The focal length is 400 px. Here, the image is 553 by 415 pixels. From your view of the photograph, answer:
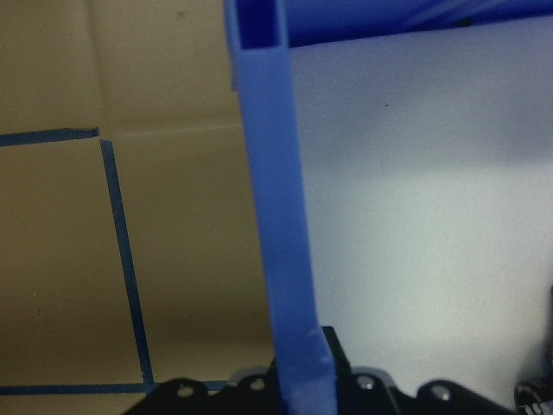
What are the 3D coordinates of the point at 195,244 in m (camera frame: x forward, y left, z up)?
(0.348, 0.073, -0.033)

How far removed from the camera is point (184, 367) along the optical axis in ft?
1.22

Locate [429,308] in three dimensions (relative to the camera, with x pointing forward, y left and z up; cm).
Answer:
(22.4, -8.4, -5.7)

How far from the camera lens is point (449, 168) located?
0.684 ft

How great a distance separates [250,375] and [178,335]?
0.27 metres

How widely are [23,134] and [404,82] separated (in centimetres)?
31.7

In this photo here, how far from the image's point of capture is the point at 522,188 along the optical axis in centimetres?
20.9

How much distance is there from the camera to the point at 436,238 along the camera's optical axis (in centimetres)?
21.6

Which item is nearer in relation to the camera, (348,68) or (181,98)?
(348,68)

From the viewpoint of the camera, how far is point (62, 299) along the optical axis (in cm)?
36.9

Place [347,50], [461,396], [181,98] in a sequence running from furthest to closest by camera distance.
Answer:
[181,98], [347,50], [461,396]

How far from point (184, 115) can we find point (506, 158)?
0.773 feet

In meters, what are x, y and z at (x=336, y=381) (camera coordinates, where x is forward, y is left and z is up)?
(0.119, -0.017, -0.052)

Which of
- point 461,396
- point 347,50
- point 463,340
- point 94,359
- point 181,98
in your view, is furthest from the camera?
point 94,359

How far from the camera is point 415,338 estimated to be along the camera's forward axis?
228 mm

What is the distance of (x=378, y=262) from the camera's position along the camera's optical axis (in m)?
0.22

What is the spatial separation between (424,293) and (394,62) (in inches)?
4.90

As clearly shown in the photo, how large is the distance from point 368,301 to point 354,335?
22mm

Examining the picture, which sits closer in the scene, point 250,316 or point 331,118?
point 331,118

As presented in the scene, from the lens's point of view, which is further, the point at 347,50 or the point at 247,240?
the point at 247,240

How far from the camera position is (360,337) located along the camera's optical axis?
0.748 feet

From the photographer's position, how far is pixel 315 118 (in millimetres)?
204

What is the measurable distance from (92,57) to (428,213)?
287mm
